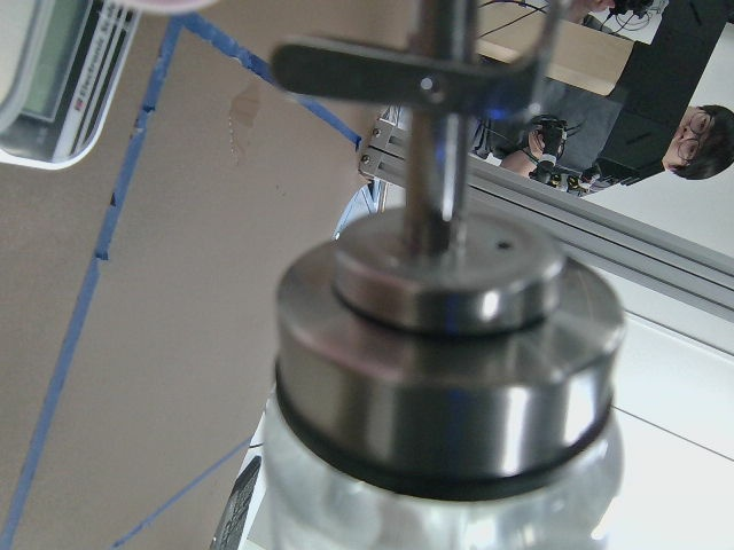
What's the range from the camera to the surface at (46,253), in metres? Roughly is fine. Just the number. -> 0.24
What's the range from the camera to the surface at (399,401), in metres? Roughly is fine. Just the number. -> 0.15
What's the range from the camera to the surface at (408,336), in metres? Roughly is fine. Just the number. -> 0.16
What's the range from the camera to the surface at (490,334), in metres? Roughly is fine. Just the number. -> 0.16
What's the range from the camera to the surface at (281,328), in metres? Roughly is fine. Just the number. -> 0.17
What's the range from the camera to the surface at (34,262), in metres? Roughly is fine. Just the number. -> 0.23
